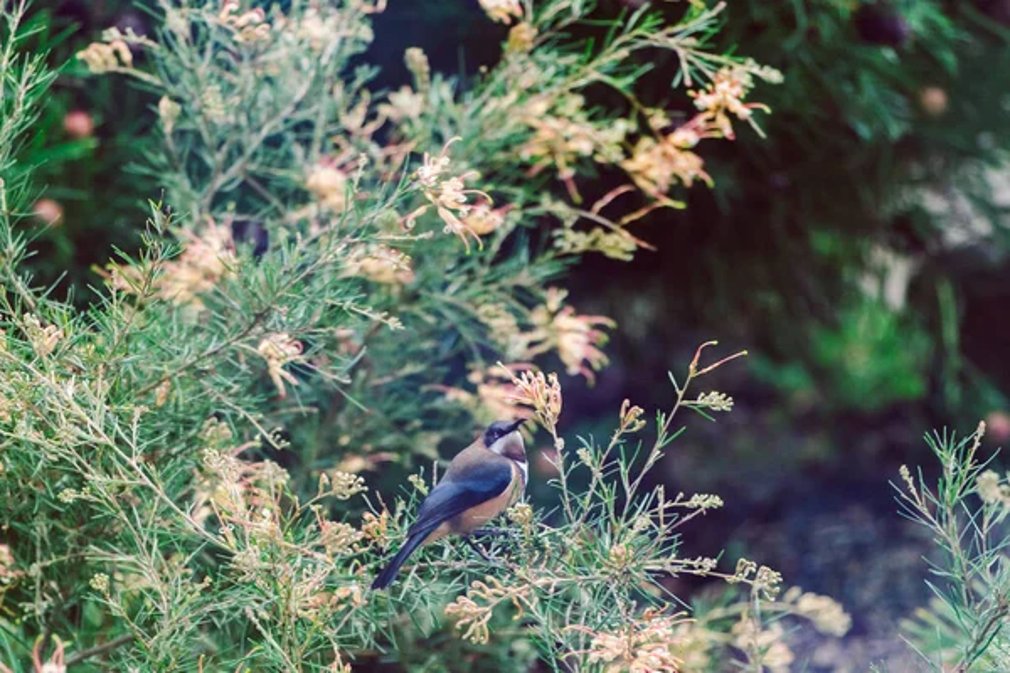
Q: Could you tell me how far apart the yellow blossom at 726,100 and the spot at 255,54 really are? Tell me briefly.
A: Roughly 39.0 cm in a straight line.
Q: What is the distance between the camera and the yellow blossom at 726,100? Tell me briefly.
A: About 114.8 cm from the camera.
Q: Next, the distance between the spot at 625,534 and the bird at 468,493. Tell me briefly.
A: About 10.8 cm apart.
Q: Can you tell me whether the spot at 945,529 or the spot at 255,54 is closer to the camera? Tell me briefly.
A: The spot at 945,529 is closest.
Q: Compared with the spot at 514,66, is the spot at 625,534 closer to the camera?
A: yes
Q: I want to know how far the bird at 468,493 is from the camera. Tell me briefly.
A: The camera is 101.5 cm from the bird at 468,493.
